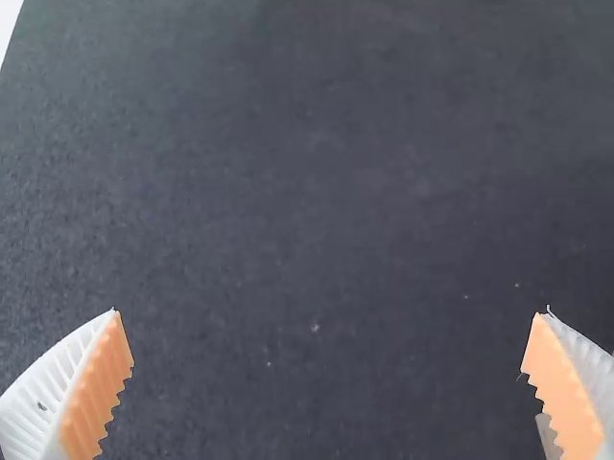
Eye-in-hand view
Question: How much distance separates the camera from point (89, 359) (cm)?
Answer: 10.4

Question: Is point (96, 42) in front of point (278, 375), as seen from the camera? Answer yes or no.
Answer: no

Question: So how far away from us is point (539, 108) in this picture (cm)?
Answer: 38.3

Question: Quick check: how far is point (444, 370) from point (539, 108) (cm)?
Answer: 22.3

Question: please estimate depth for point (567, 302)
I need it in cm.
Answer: 31.4

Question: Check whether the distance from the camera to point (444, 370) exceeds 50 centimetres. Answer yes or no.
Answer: no

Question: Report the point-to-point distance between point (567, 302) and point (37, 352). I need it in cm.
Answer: 36.9

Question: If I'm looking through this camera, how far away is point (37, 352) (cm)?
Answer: 31.9

